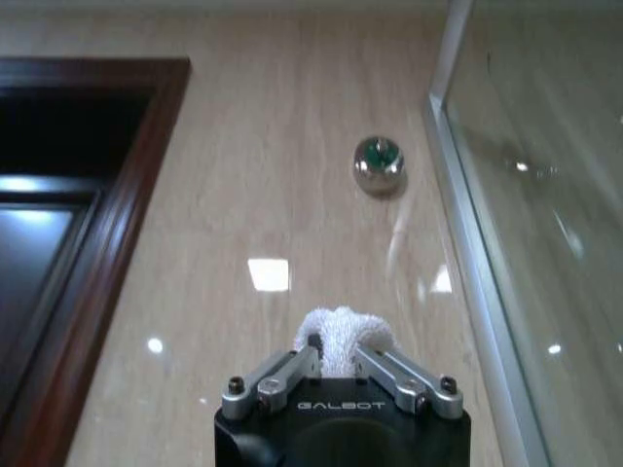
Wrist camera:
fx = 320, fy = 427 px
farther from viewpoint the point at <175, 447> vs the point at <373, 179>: the point at <373, 179>
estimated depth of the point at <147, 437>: 0.32 m
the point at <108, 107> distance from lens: 0.55 m
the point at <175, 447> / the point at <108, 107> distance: 0.45 m
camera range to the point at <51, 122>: 0.55 m
